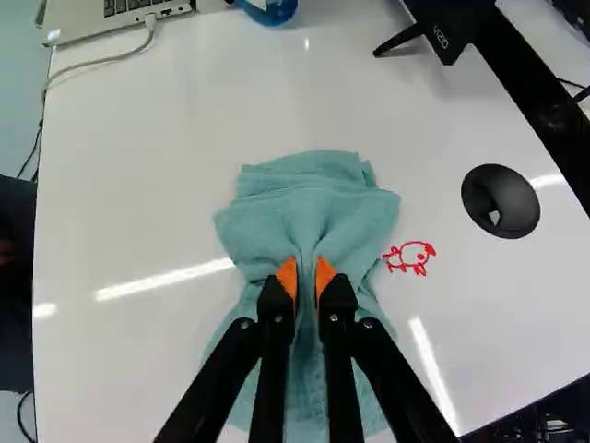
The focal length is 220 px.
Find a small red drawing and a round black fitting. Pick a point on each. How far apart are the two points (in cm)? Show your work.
Small red drawing: at (408, 257), depth ≈ 22.2 cm
Round black fitting: at (501, 200), depth ≈ 24.1 cm
Gap in the image plane ≈ 12.8 cm
Depth gap = 24.1 − 22.2 = 1.9 cm
Total distance = √(gap in the image plane² + depth gap²) = √(12.8² + 1.9²) = 12.9 cm
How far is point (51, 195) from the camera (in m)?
0.235
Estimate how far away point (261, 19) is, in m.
0.307
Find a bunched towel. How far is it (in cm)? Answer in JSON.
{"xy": [313, 198], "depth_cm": 20.5}
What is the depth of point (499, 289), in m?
0.215
